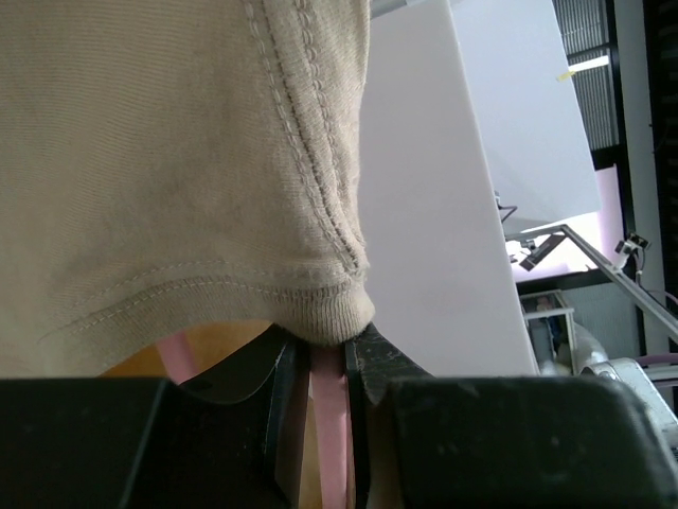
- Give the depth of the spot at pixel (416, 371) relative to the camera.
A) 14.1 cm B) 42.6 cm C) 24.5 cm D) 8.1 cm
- D) 8.1 cm
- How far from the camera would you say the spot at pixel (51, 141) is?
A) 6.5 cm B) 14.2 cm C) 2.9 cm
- B) 14.2 cm
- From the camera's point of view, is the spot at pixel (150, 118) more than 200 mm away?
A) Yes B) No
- B) No
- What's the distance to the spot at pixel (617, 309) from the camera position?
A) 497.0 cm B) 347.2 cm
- B) 347.2 cm
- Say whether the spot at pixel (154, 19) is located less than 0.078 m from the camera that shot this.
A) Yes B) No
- B) No
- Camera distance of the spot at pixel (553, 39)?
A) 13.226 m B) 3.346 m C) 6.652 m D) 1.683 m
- D) 1.683 m
